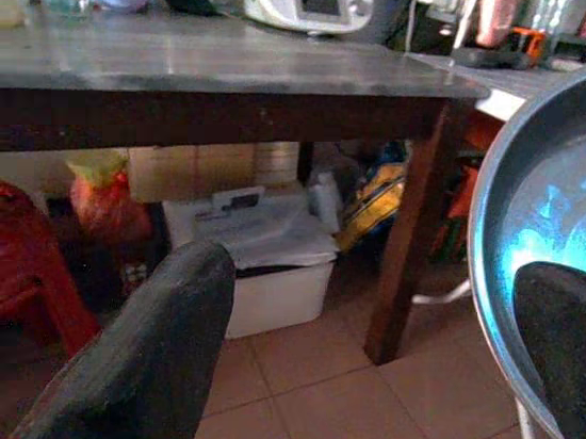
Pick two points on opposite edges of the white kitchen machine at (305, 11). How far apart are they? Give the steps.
Actual size ≈ 27.6 cm
Opposite edges: (244, 11), (371, 11)
Size in pixels = 371 - 244 = 127 px
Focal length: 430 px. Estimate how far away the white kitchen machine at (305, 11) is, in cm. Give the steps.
Distance from the camera = focal length · actual size / size in pixels = 430 · 27.6 / 127 = 93.4 cm
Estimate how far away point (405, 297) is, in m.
0.97
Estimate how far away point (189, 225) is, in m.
1.05
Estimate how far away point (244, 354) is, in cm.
106.1
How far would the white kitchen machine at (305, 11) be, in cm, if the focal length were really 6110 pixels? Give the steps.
Distance from the camera = focal length · actual size / size in pixels = 6110 · 27.6 / 127 = 1327.8 cm
